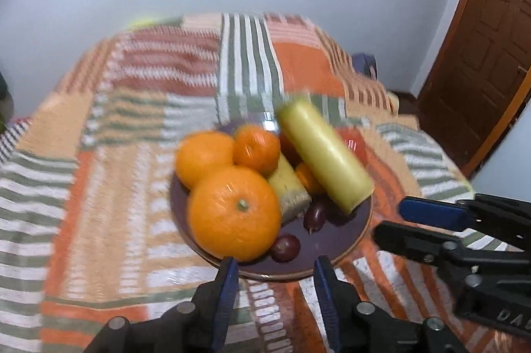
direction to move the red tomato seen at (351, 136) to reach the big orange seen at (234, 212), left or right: left
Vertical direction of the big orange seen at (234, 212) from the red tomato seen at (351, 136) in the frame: down
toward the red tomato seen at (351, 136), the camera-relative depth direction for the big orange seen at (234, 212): farther
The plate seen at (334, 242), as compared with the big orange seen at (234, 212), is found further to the right in the image.
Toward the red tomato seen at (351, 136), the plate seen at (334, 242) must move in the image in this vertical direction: up.
